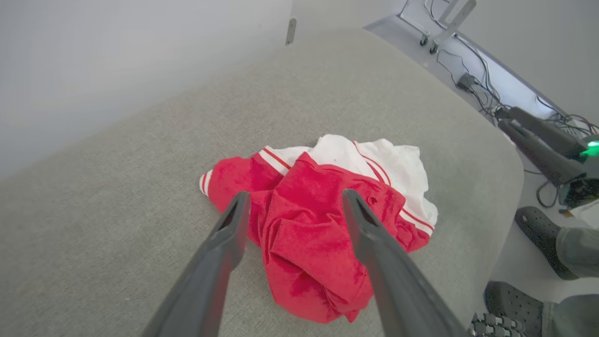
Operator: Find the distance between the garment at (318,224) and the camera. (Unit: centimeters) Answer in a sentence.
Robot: The estimated depth of the garment at (318,224) from the camera is 20.3 cm.
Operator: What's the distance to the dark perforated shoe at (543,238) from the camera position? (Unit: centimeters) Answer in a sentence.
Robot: Along the camera's viewing axis, the dark perforated shoe at (543,238) is 73.5 cm out.
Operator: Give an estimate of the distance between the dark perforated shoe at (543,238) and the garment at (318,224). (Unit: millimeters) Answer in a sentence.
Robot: The estimated distance from the garment at (318,224) to the dark perforated shoe at (543,238) is 984 mm.
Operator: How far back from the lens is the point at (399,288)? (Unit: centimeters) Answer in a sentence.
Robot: Along the camera's viewing axis, the point at (399,288) is 6.2 cm out.
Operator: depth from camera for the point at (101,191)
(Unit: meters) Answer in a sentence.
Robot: The distance between the lens and the point at (101,191) is 0.246 m.
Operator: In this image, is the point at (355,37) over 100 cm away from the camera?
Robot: Nope
